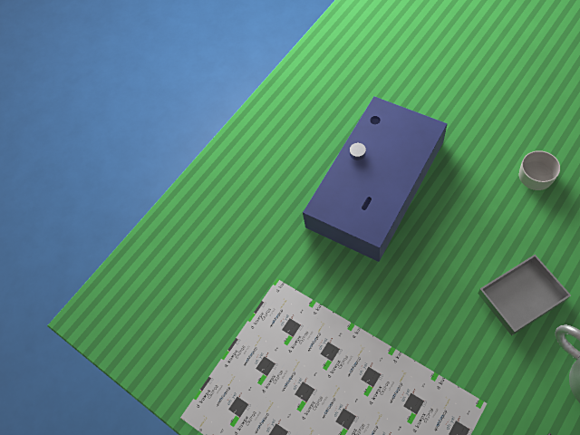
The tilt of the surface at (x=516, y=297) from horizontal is 0°.
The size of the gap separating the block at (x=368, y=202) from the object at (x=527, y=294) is 13 cm.
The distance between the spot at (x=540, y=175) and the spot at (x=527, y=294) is 18 cm.
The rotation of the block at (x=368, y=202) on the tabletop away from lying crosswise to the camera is 60°.
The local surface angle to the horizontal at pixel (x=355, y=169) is 0°.
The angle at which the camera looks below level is 62°.
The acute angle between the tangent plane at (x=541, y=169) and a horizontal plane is 0°.
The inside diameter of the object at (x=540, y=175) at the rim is 5 cm.
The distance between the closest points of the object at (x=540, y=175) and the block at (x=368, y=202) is 11 cm.
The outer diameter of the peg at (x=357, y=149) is 2 cm.
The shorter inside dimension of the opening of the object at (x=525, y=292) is 6 cm.
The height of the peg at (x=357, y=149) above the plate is 1 cm.
